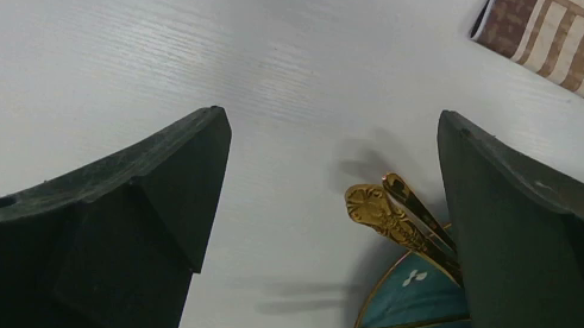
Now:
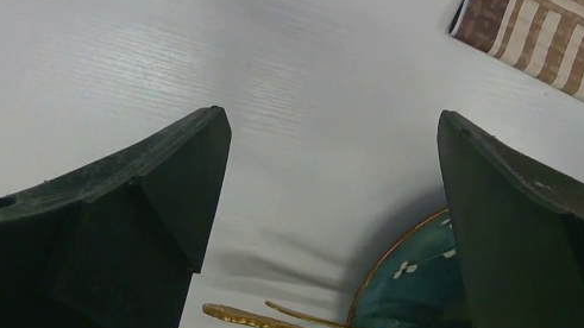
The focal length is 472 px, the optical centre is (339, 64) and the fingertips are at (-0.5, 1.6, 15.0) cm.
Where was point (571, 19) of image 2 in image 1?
out of view
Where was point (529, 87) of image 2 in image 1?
[552, 94]
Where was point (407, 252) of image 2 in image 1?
[417, 260]
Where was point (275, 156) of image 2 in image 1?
[284, 159]
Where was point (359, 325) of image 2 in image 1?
out of view
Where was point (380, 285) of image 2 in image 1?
[389, 293]
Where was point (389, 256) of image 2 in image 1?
[400, 263]
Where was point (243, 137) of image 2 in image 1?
[252, 139]
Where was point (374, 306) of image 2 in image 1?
[382, 314]
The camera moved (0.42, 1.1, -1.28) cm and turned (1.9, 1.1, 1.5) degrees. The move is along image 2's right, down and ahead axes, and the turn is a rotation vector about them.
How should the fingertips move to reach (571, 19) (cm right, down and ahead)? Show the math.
Same point in image 1: out of view, so can't triangulate
Depth ≈ 31.9 cm
Right of the camera ≈ 15.9 cm
Down from the camera ≈ -3.1 cm
Offset = (right, down, depth) − fingertips = (15.9, -3.1, 31.9) − (-0.5, 1.6, 15.0) = (16.4, -4.7, 16.9) cm
Between the fingers? no
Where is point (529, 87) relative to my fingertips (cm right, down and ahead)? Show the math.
Same point in image 1: (552, 94)
Lens distortion: small
With the camera's turn undone = (552, 94) rotated by (-1.9, -1.1, -1.5) degrees = (543, 104)
Parallax in y = 104 − 87 = 17 px
Pixels from centre = 104 − 64 = 40 px
Depth = (focal length × move down − pixels from centre × move ahead) / parallax = (472 × 1.1 − 40 × (-1.28)) / 17 = (519.2 − (-51.2)) / 17 = 570.4 / 17 = 33.6 cm
Right of the camera = (x − centre x) × depth / focal length = (529 − 339) × 33.6 / 472 = 13.5 cm
Down from the camera = (y − centre y) × depth / focal length = (87 − 64) × 33.6 / 472 = 1.6 cm
Offset = (right, down, depth) − fingertips = (13.5, 1.6, 33.6) − (-0.5, 1.6, 15.0) = (14.0, 0.0, 18.6) cm
Between the fingers? no
